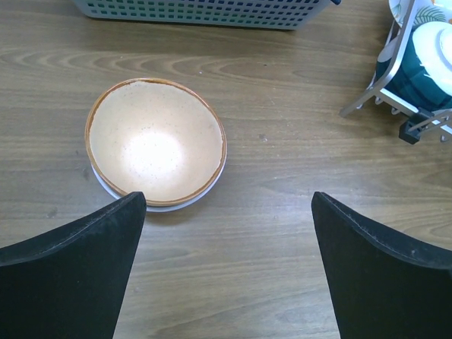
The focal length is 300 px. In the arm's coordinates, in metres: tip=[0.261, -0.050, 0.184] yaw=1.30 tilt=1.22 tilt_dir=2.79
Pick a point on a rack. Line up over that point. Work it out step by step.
Rack: pixel (421, 121)
Going straight down, the gripper lands at: (200, 233)
Gap right in the picture ≈ 0.227 m
Gap up in the picture ≈ 0.113 m
Picture right, in the arm's axes = (cos(yaw), sin(yaw)) = (cos(1.30), sin(1.30)) = (0.267, 0.964)
Picture up, in the arm's axes = (-sin(yaw), cos(yaw)) = (-0.964, 0.267)
Move = gap right · picture right + gap up · picture up = 0.227 · (0.267, 0.964) + 0.113 · (-0.964, 0.267) = (-0.048, 0.249) m
Target = tip + move = (0.261, -0.050) + (-0.048, 0.249) = (0.213, 0.199) m
Distance to move = √((-0.048)² + 0.249²) = 0.254 m
Lined up already (within 0.02 m)? 0.254 ≥ 0.02, so no
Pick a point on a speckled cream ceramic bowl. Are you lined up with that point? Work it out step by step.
Speckled cream ceramic bowl: pixel (156, 142)
Going straight down, the gripper lands at: (200, 233)
Gap right in the picture ≈ -0.049 m
Gap up in the picture ≈ 0.084 m
Picture right, in the arm's axes = (cos(yaw), sin(yaw)) = (cos(1.30), sin(1.30)) = (0.267, 0.964)
Picture up, in the arm's axes = (-sin(yaw), cos(yaw)) = (-0.964, 0.267)
Move = gap right · picture right + gap up · picture up = -0.049 · (0.267, 0.964) + 0.084 · (-0.964, 0.267) = (-0.094, -0.025) m
Target = tip + move = (0.261, -0.050) + (-0.094, -0.025) = (0.167, -0.075) m
Distance to move = √((-0.094)² + (-0.025)²) = 0.097 m
Lined up (within 0.02 m)? 0.097 ≥ 0.02, so no
